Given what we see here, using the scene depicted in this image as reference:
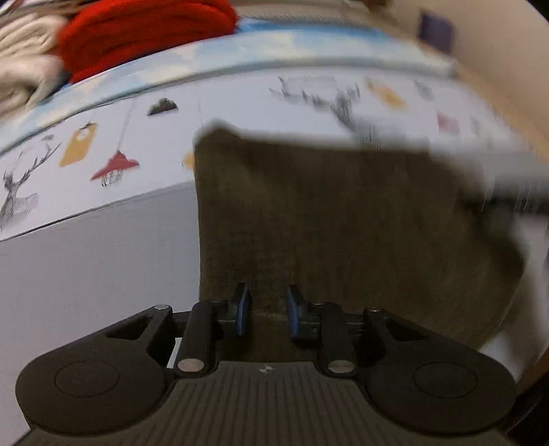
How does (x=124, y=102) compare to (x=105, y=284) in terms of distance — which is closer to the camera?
(x=105, y=284)

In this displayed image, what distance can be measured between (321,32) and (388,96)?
0.575 m

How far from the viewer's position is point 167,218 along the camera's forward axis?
262mm

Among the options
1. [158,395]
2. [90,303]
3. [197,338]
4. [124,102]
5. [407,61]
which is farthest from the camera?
[407,61]

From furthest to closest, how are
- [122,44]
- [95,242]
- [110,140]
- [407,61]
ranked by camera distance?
[407,61] > [122,44] > [110,140] > [95,242]

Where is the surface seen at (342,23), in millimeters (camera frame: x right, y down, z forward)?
(412, -1123, 1003)

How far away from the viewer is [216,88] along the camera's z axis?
0.443 m

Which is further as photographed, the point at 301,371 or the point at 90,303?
the point at 90,303

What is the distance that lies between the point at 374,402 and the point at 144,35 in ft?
2.917

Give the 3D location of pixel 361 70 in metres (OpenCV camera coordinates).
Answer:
(0.249, -0.419, 0.545)

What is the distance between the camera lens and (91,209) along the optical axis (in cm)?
27.0

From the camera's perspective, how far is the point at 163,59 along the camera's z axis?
1.817 feet

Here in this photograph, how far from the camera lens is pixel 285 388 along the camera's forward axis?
0.176ft

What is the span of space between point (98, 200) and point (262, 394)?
0.322 metres

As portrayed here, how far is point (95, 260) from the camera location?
229 millimetres

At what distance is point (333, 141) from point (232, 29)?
24.84 inches

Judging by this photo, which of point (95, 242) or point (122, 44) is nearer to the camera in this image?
point (95, 242)

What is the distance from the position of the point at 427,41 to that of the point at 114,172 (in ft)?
5.026

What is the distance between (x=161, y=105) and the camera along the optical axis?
0.409 m

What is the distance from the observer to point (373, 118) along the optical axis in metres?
0.399

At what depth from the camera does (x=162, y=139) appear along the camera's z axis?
34.6cm

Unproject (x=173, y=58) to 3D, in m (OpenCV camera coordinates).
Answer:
(-0.258, -0.469, 0.550)

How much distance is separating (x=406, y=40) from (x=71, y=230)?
1.398 metres
